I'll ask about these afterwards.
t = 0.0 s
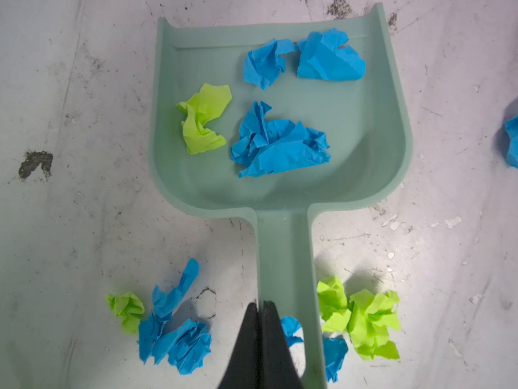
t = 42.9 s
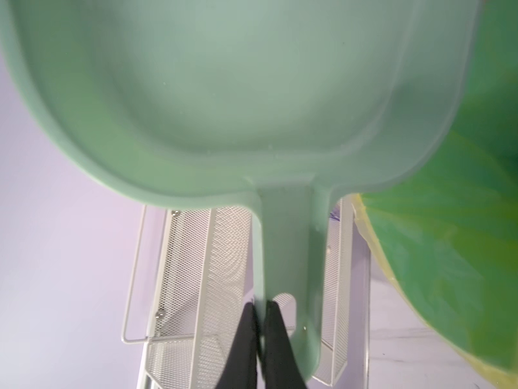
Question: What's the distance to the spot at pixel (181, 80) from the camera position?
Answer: Estimated at 3.2 inches.

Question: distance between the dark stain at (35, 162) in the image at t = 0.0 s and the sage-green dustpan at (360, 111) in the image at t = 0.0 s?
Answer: My estimate is 9.7 inches.

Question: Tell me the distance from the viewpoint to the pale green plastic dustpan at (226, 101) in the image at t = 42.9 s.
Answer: I'd estimate 3.5 inches.

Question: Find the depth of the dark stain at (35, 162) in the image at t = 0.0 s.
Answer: It's roughly 7.0 inches from the lens.

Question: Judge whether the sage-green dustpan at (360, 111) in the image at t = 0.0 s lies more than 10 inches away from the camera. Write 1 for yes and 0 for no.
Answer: 0

